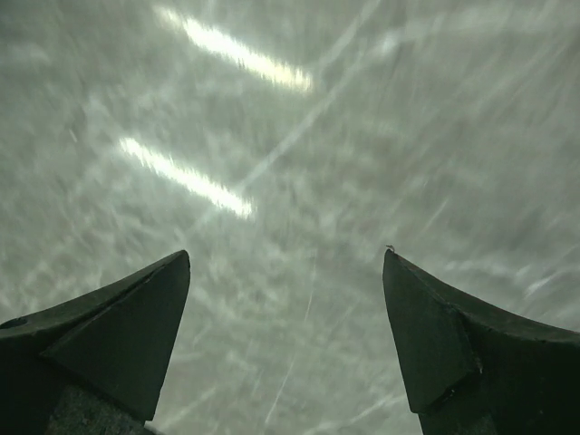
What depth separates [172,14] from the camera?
0.29 meters

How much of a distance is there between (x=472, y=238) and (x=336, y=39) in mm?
185

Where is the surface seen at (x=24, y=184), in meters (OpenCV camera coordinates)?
(-0.268, -0.031, 0.346)

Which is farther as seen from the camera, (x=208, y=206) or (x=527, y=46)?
(x=208, y=206)

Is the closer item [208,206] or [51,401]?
[51,401]

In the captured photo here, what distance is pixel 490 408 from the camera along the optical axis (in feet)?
0.23

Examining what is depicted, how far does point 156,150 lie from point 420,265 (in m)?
0.24

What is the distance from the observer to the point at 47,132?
32.9 cm

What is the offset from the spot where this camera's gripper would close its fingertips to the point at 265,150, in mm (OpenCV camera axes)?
(-21, -72, 144)

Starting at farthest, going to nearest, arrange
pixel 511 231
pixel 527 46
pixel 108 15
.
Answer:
pixel 108 15 > pixel 511 231 > pixel 527 46

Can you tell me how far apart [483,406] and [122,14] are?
1.161 feet

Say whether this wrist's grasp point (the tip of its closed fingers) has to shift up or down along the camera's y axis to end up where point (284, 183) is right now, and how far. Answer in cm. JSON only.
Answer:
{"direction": "up", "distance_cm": 4.5}

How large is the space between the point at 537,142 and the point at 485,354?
24.5 cm

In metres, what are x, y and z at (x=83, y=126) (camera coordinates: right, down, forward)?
(-0.194, -0.081, 0.321)

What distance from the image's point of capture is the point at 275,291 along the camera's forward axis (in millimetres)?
317

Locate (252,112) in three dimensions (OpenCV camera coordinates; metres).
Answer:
(-0.036, -0.083, 0.289)

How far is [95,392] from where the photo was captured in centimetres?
8.2

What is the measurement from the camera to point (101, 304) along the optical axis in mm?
91

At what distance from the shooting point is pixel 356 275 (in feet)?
0.98

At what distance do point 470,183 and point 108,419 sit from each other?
265mm

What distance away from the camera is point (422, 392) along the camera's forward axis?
0.10 m

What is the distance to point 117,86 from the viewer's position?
30.7 cm

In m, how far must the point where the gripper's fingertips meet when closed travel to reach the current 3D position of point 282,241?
0.16

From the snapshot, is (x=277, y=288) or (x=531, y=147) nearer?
(x=531, y=147)

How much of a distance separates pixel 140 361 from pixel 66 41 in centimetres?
32.1

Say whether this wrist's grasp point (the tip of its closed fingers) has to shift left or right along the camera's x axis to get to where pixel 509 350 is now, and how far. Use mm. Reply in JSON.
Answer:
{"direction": "right", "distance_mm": 41}

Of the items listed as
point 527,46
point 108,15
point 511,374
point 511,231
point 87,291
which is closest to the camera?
point 511,374
